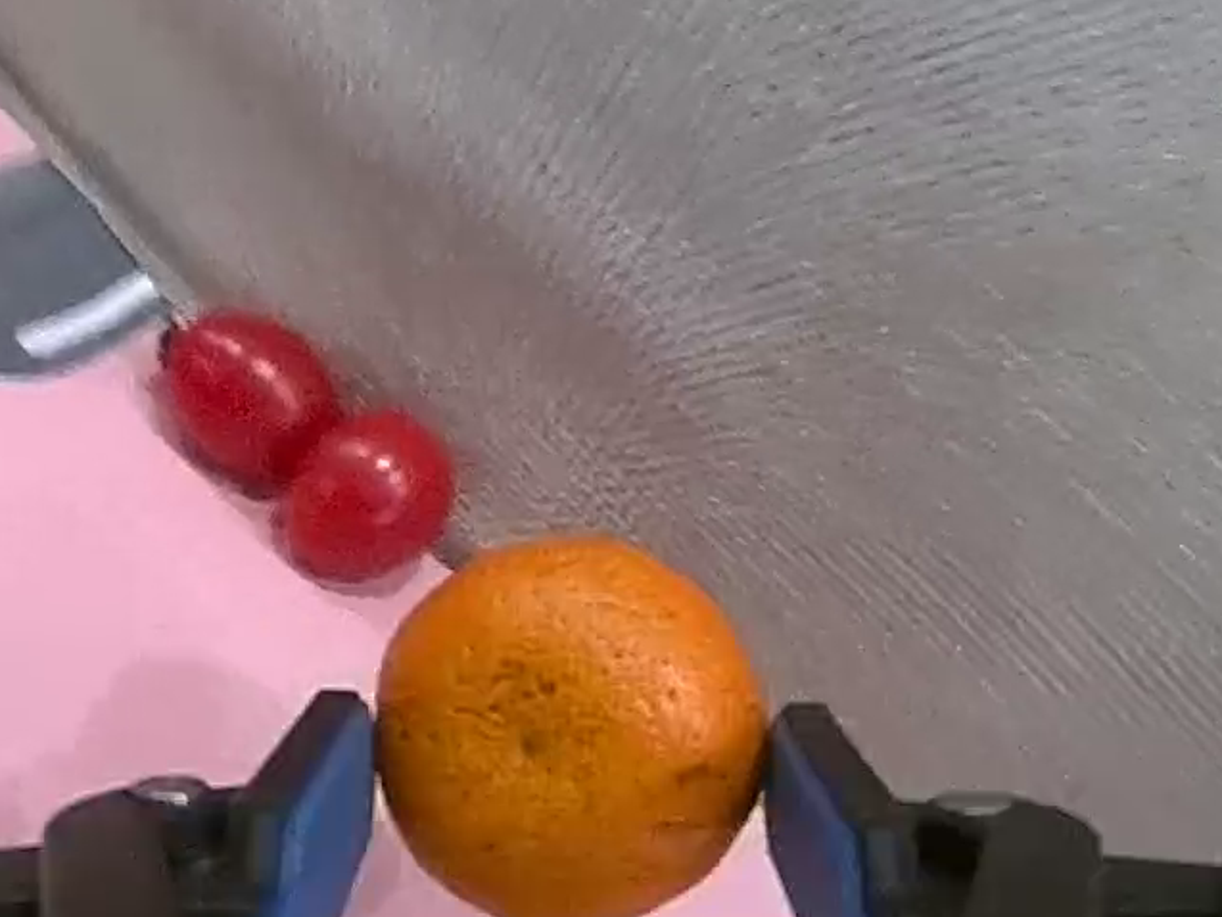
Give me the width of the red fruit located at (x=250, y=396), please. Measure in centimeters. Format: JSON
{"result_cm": 3.0}
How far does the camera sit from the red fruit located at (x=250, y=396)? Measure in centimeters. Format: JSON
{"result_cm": 22.2}
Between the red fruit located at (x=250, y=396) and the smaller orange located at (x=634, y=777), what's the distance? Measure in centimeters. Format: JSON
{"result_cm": 12.9}
